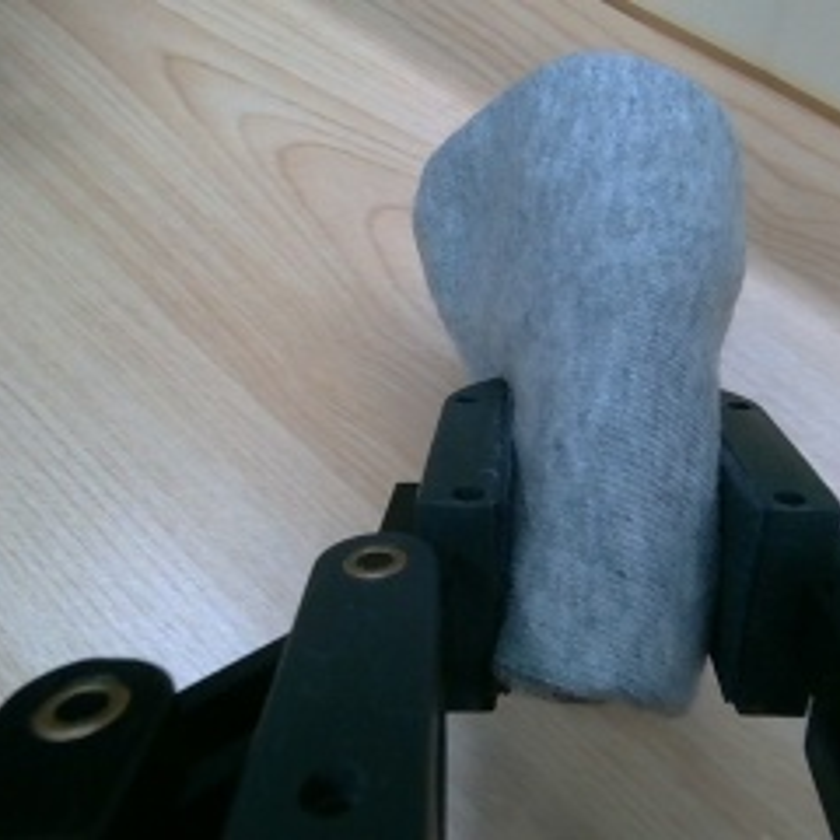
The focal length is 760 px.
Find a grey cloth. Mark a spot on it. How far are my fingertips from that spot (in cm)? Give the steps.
Where the fingertips would meet: pixel (593, 478), depth ≈ 11.2 cm
Grey cloth: pixel (579, 194), depth ≈ 8.0 cm
Forward = object depth − fingertip depth = 8.0 − 11.2 = -3.2 cm
Right of the fingertips ≈ -0.4 cm
Down from the fingertips ≈ -3.2 cm
Straight-line distance = √(forward² + right² + down²) = √((-3.2)² + (-0.4)² + (-3.2)²) = 4.5 cm
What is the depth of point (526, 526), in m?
0.083
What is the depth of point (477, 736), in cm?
12.4
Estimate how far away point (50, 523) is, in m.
0.142
